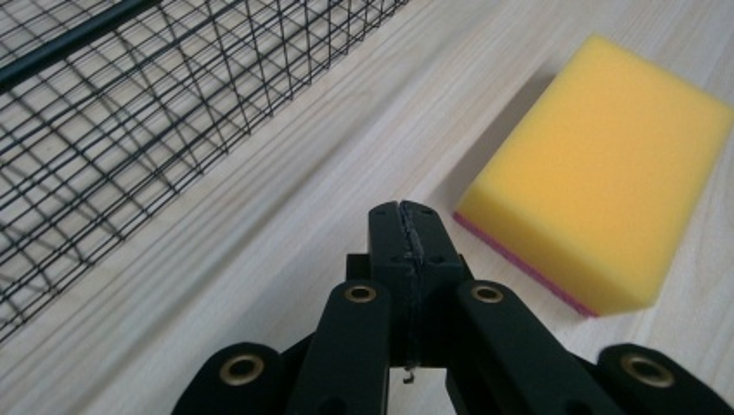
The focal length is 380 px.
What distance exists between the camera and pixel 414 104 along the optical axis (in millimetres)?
185

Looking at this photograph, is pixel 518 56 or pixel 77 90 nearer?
pixel 77 90

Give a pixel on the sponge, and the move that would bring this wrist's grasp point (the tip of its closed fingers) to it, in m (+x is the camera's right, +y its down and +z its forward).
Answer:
(596,173), offset (0.076, -0.020, 0.025)

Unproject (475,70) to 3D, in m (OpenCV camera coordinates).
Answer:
(0.057, -0.073, 0.197)

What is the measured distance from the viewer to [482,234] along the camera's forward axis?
155mm

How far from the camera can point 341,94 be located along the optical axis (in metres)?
0.18

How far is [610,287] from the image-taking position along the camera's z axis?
0.13 metres

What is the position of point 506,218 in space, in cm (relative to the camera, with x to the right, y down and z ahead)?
(5.1, 0.4, 13.7)

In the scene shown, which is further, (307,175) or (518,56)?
(518,56)

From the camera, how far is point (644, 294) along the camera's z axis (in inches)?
4.75

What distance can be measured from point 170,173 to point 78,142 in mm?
43

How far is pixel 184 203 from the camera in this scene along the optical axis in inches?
6.12

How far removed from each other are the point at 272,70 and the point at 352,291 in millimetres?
149

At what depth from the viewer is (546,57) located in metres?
0.20

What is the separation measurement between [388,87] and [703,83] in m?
0.17

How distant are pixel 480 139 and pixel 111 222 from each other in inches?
6.46

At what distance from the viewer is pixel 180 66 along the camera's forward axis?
182 millimetres

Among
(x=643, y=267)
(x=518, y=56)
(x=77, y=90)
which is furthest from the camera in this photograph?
(x=518, y=56)
